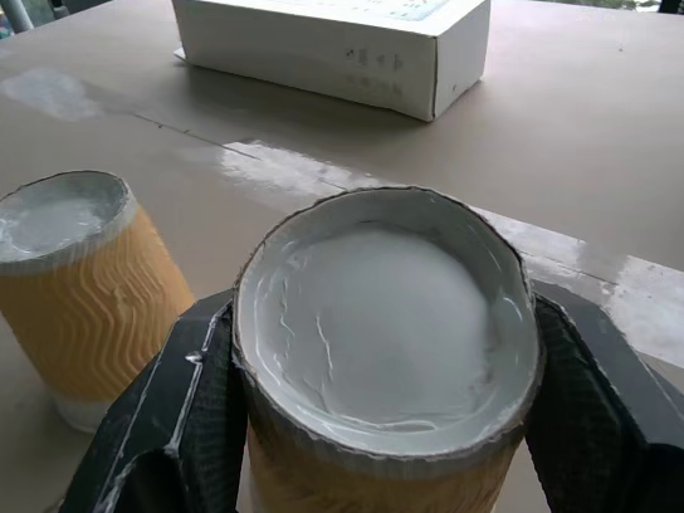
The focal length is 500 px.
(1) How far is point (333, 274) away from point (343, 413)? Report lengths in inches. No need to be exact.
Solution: That's roughly 1in.
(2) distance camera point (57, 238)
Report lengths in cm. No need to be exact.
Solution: It's about 17cm away.
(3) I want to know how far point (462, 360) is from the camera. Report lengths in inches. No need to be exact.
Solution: It's 3in away.
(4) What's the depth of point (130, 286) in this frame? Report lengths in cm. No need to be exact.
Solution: About 17cm from the camera.
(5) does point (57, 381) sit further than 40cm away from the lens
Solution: No.
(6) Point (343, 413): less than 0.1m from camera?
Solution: Yes.
